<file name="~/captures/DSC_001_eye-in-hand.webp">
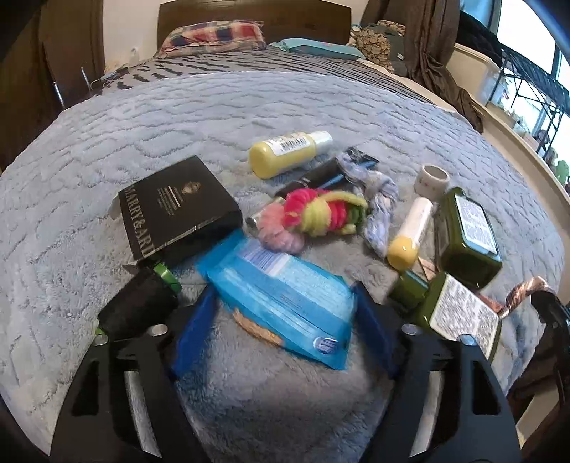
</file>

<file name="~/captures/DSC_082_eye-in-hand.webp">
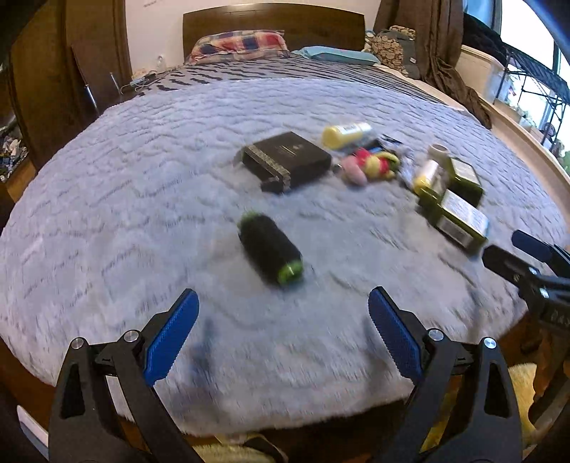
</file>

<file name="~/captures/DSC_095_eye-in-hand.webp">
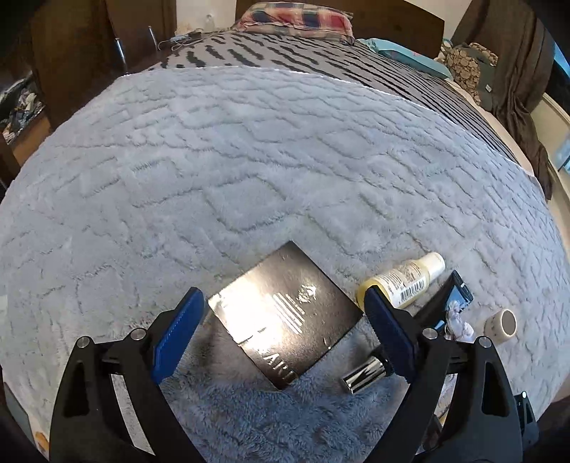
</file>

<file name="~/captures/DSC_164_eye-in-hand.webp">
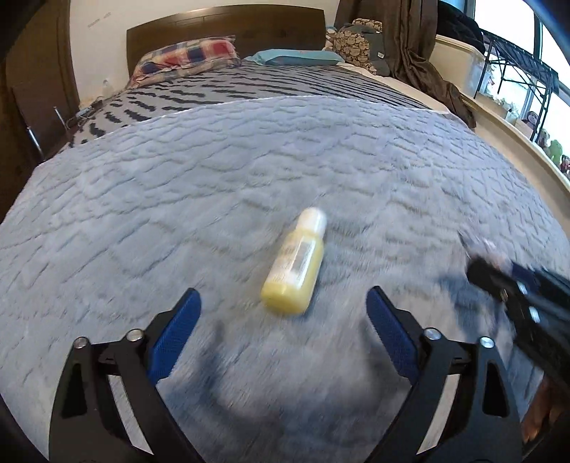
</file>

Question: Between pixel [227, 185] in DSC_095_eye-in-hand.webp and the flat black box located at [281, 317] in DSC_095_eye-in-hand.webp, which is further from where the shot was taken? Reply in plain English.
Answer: Of the flat black box located at [281, 317] in DSC_095_eye-in-hand.webp and pixel [227, 185] in DSC_095_eye-in-hand.webp, the one with the larger depth is pixel [227, 185] in DSC_095_eye-in-hand.webp.

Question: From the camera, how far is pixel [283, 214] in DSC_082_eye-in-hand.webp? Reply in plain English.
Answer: The camera sees pixel [283, 214] in DSC_082_eye-in-hand.webp at a depth of 18.3 cm.

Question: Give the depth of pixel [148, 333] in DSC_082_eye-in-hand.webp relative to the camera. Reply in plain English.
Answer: The estimated depth of pixel [148, 333] in DSC_082_eye-in-hand.webp from the camera is 6.8 cm.

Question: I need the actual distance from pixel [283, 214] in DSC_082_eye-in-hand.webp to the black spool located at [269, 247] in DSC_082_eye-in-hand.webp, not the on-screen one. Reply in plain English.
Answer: The real-world distance between pixel [283, 214] in DSC_082_eye-in-hand.webp and the black spool located at [269, 247] in DSC_082_eye-in-hand.webp is approximately 5.3 cm.

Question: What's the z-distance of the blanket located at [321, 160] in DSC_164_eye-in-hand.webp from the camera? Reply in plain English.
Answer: The depth of the blanket located at [321, 160] in DSC_164_eye-in-hand.webp is 25.9 cm.

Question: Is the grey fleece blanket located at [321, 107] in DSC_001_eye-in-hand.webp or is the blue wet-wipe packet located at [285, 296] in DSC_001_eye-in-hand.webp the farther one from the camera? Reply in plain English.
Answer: Comparing the grey fleece blanket located at [321, 107] in DSC_001_eye-in-hand.webp with the blue wet-wipe packet located at [285, 296] in DSC_001_eye-in-hand.webp, the object at greater depth is the grey fleece blanket.

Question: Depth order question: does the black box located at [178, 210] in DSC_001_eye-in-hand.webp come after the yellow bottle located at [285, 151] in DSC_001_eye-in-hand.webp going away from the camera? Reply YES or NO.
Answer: NO

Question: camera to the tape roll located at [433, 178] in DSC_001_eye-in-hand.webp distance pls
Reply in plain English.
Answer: The tape roll located at [433, 178] in DSC_001_eye-in-hand.webp appears at a camera distance of 16.2 cm.

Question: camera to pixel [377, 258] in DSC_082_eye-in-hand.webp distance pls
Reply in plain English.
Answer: The picture puts pixel [377, 258] in DSC_082_eye-in-hand.webp at a depth of 15.6 cm.

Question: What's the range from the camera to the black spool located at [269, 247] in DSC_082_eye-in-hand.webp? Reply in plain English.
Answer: Along the camera's viewing axis, the black spool located at [269, 247] in DSC_082_eye-in-hand.webp is 13.6 cm out.

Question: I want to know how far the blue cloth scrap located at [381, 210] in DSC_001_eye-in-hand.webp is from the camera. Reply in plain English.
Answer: The blue cloth scrap located at [381, 210] in DSC_001_eye-in-hand.webp sits 14.0 cm from the camera.

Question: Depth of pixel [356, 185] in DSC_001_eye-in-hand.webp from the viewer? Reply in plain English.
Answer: Seen from the camera, pixel [356, 185] in DSC_001_eye-in-hand.webp lies at a depth of 16.2 cm.

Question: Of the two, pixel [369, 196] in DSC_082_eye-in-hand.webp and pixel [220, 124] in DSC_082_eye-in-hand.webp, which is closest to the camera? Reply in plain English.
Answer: Comparing pixel [369, 196] in DSC_082_eye-in-hand.webp with pixel [220, 124] in DSC_082_eye-in-hand.webp, the nearer to the camera is pixel [369, 196] in DSC_082_eye-in-hand.webp.

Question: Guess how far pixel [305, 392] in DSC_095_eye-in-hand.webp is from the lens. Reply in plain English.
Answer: Looking through the camera, pixel [305, 392] in DSC_095_eye-in-hand.webp is about 11.1 cm away.

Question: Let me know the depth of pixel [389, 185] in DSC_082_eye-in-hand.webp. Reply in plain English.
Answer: Pixel [389, 185] in DSC_082_eye-in-hand.webp is at a depth of 21.6 cm.

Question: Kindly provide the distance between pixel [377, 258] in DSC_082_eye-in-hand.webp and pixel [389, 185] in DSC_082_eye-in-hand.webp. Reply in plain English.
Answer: Between pixel [377, 258] in DSC_082_eye-in-hand.webp and pixel [389, 185] in DSC_082_eye-in-hand.webp, the distance is 10.2 cm.

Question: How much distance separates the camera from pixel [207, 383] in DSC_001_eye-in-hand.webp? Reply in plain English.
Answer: Judging by eye, pixel [207, 383] in DSC_001_eye-in-hand.webp is 8.0 cm from the camera.

